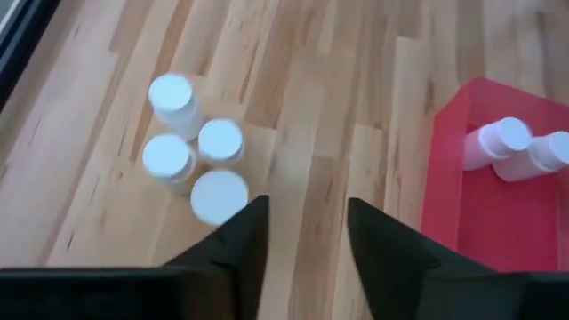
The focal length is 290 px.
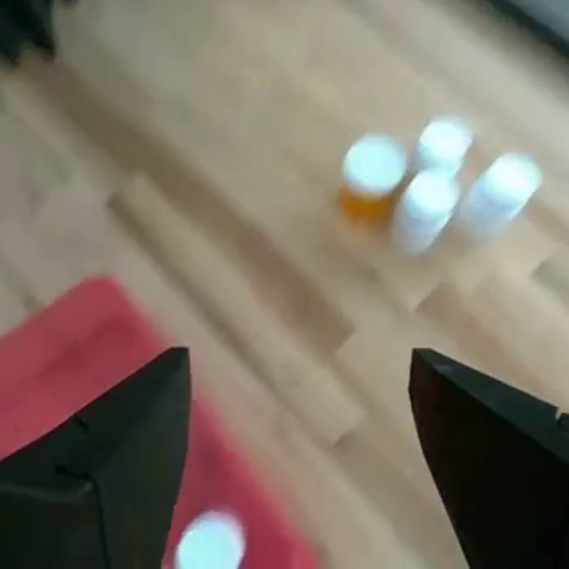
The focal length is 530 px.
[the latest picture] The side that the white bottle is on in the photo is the right.
